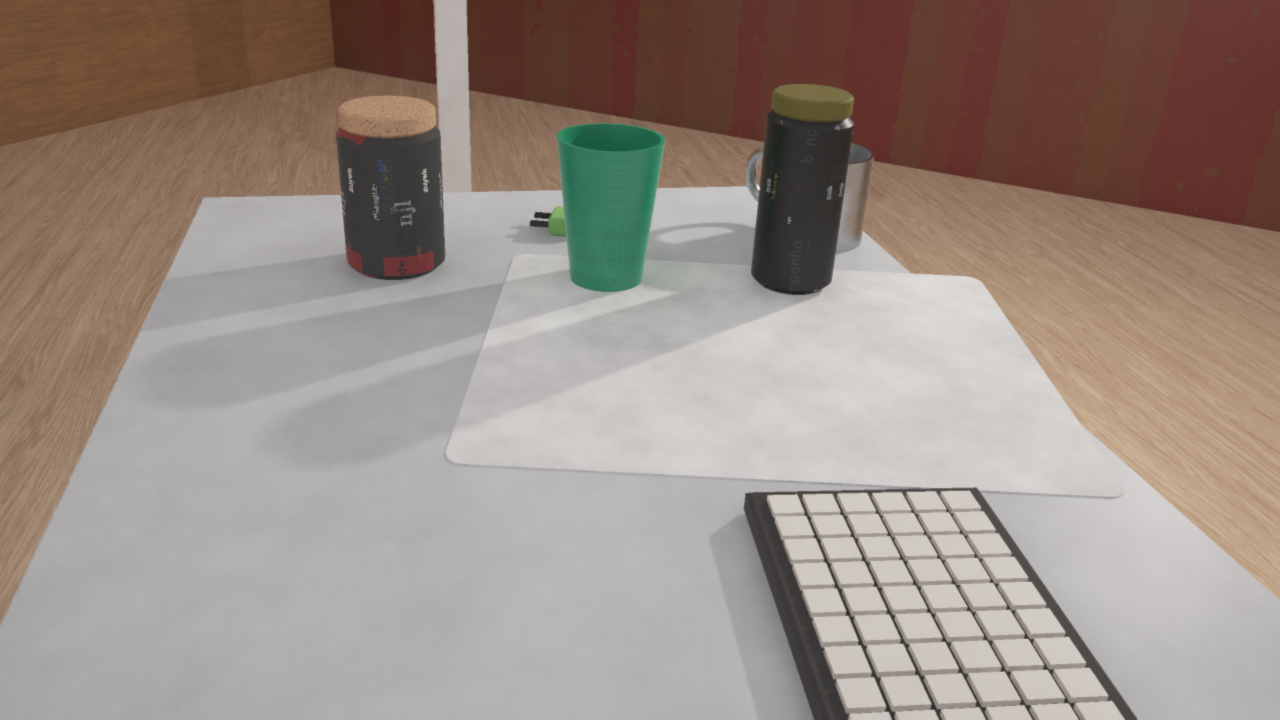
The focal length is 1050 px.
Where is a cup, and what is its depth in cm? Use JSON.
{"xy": [608, 201], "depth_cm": 77.8}
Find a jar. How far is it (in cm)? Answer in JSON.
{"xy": [802, 188], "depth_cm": 78.7}
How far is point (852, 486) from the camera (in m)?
0.593
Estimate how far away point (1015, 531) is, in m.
0.562
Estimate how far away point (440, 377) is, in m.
0.685
